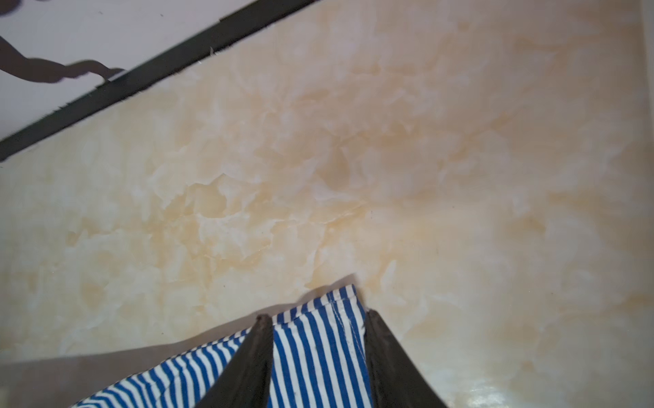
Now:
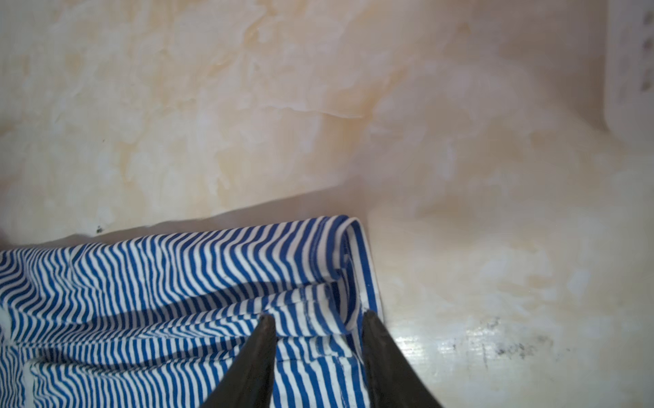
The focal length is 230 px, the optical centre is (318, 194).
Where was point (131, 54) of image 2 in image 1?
[161, 302]
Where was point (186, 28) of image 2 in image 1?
[227, 293]
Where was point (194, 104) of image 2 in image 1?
hidden
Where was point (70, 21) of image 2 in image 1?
[89, 249]
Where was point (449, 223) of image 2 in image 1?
out of view
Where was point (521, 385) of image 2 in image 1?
out of view
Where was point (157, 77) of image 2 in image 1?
[193, 336]
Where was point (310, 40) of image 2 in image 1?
hidden
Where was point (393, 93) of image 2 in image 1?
out of view
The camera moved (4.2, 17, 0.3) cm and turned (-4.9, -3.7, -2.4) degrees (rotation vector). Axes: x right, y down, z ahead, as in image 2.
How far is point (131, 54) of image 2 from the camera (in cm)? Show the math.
Same point in image 1: (161, 302)
Lens distortion: small, but non-square pixels can throw off triangulation
Depth ≈ 19.3 cm
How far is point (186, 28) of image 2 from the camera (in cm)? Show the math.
Same point in image 1: (227, 293)
Lens distortion: small, but non-square pixels can throw off triangulation
Depth ≈ 17.6 cm
